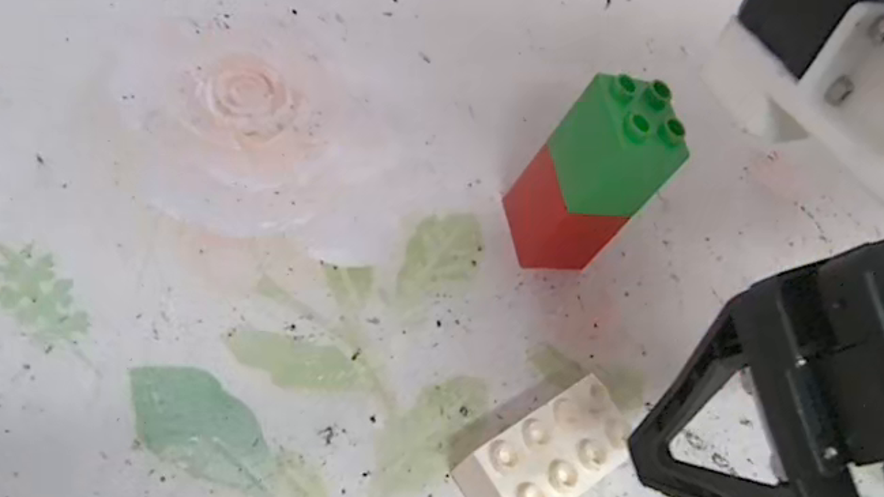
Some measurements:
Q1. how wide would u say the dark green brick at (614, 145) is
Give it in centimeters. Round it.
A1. about 5 centimeters

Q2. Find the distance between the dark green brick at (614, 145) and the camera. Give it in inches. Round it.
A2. about 13 inches

